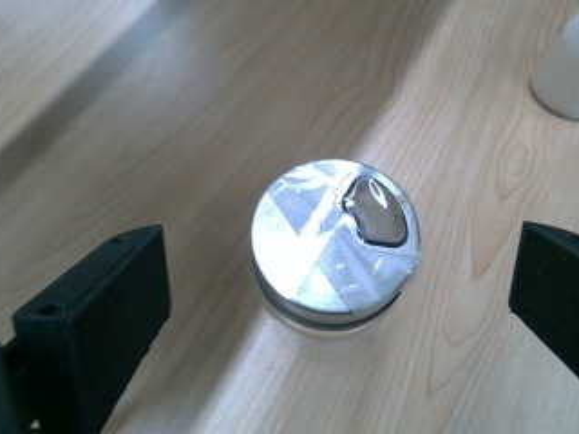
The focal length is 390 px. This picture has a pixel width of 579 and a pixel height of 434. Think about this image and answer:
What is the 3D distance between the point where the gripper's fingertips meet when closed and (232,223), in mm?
196

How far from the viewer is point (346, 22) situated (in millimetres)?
394

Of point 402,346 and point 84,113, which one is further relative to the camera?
point 84,113

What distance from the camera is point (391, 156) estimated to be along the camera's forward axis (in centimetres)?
32.5

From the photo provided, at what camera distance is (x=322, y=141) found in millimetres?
331

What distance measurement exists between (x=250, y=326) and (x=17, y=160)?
0.231 m

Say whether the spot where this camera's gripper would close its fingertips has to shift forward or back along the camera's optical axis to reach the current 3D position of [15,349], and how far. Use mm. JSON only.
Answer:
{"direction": "back", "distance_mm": 54}

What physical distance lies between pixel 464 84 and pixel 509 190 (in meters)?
0.111

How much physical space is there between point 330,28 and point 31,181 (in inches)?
11.92

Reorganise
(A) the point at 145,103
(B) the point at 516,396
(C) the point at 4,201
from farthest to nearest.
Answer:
(A) the point at 145,103 → (C) the point at 4,201 → (B) the point at 516,396

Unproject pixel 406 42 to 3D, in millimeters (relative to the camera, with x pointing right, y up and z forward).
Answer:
(114, 170, 379)

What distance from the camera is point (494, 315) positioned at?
26.9 cm

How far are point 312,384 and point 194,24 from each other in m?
0.348

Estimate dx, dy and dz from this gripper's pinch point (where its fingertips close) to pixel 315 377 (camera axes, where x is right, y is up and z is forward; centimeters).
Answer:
(0.5, -9.6, 13.9)

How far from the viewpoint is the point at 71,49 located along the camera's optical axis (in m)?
0.369

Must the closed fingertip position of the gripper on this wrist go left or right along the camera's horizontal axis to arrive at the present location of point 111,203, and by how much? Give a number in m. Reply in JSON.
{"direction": "left", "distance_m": 0.147}

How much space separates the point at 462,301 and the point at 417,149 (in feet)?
0.424

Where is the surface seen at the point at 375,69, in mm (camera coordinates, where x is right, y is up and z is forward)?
(81, 138, 365)

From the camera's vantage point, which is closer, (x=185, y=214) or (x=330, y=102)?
(x=185, y=214)

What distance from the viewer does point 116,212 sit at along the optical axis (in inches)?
11.72

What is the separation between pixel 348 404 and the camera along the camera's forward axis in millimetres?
245

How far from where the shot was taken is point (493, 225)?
301 mm

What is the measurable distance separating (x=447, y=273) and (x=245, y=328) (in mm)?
150

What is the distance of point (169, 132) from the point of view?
1.095 feet

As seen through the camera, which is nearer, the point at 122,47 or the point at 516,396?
the point at 516,396

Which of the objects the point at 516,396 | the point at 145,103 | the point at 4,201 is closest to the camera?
the point at 516,396

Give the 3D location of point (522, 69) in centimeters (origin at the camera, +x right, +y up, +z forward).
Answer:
(21.8, 13.8, 36.1)
